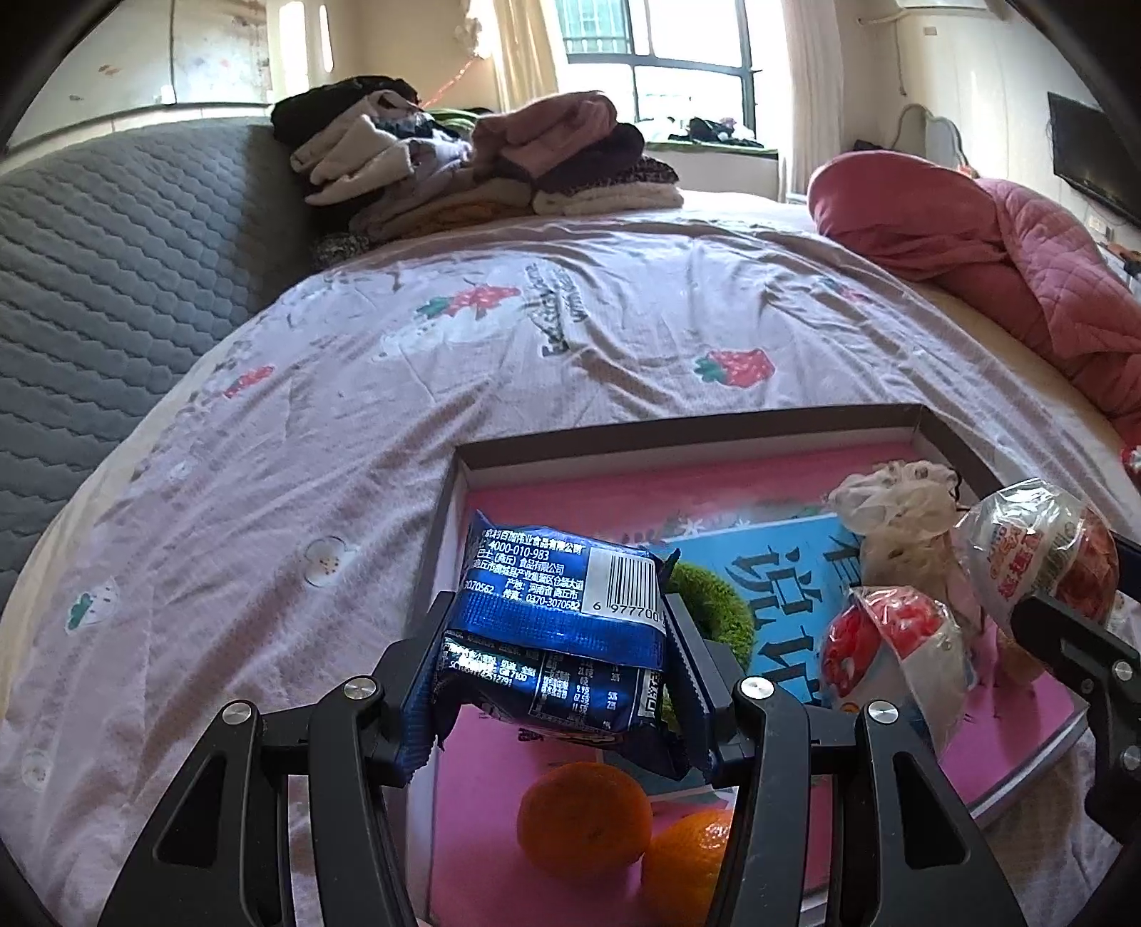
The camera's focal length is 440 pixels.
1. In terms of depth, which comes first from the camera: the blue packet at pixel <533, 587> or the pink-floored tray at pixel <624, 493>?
blue packet
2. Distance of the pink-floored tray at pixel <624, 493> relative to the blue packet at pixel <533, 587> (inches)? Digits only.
5.1
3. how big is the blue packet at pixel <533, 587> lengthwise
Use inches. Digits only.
1.9
